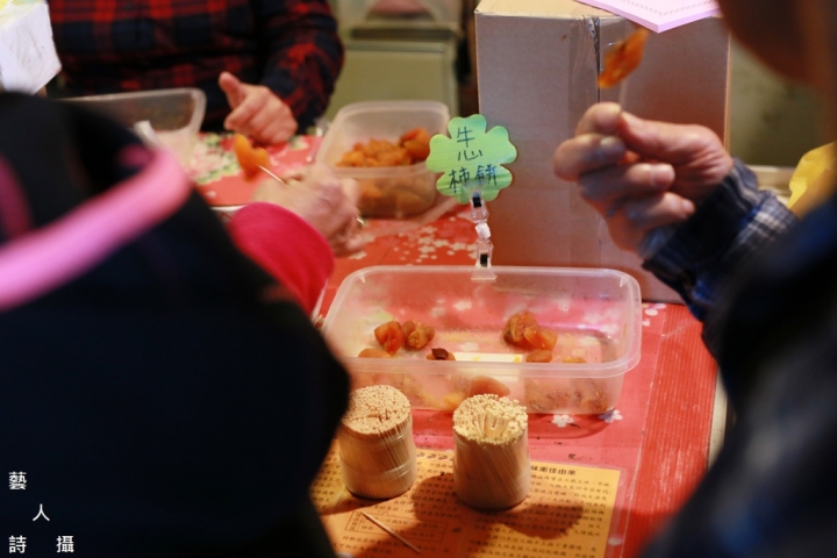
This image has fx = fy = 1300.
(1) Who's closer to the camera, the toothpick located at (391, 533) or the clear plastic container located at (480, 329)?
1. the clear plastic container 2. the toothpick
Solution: 2.
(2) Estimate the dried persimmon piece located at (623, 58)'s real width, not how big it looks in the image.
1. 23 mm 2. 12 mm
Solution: 1.
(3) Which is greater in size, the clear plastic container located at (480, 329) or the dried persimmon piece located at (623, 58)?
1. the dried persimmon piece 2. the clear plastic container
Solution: 2.
